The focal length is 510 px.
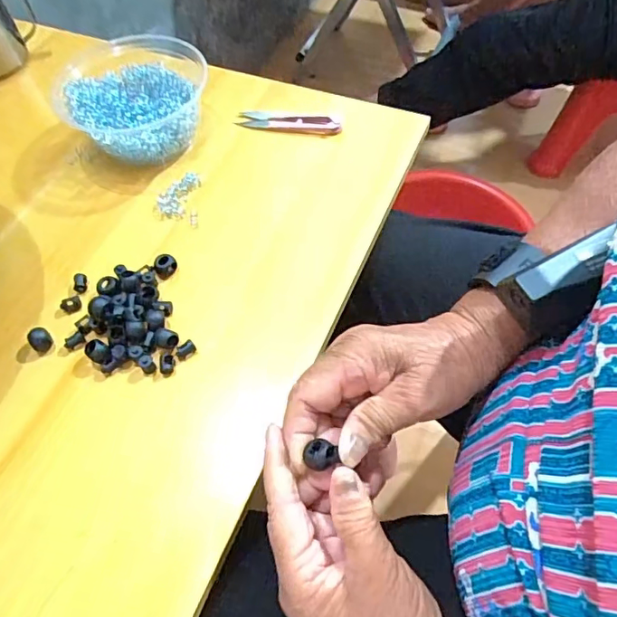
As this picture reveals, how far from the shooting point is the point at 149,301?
38.5cm

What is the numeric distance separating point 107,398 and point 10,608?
0.430ft

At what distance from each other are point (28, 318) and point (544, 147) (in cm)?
104.1

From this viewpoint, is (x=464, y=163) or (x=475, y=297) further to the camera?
(x=464, y=163)

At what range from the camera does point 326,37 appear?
1297mm

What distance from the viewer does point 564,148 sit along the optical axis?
1057 millimetres

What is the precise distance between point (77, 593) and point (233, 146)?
37.6cm

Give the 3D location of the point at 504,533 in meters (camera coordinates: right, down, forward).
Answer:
(0.092, 0.105, 0.238)

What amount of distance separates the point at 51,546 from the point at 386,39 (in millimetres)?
1451

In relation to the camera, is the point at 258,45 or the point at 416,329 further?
the point at 258,45

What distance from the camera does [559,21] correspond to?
85.6cm

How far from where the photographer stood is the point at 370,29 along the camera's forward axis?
1.404 meters

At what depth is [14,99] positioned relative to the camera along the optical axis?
0.556 metres

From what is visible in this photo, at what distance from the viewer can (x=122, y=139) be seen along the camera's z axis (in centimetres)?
44.3

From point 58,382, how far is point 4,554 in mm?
111

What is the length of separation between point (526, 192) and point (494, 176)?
8.3 centimetres

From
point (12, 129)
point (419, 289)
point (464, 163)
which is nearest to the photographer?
point (419, 289)

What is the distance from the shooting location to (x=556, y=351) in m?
0.265

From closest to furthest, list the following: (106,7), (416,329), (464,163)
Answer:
(416,329)
(106,7)
(464,163)

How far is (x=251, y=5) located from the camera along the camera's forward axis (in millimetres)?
1201

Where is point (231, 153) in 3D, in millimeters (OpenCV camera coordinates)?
(-73, -146, 480)

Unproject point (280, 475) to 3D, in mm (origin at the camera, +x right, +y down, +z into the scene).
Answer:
(-15, 93, 283)

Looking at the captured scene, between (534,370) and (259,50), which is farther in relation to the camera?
(259,50)
